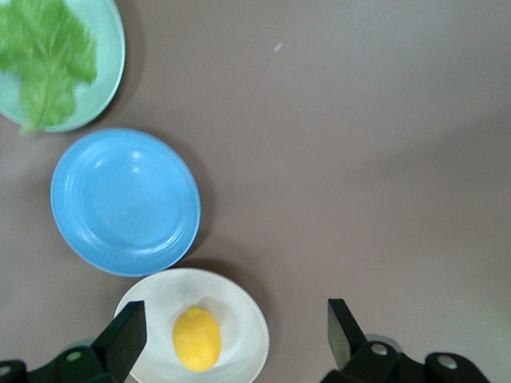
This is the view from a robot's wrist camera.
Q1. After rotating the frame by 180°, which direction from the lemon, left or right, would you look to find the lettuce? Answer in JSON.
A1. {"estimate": "right"}

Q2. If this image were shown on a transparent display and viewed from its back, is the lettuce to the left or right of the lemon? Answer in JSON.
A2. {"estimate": "right"}

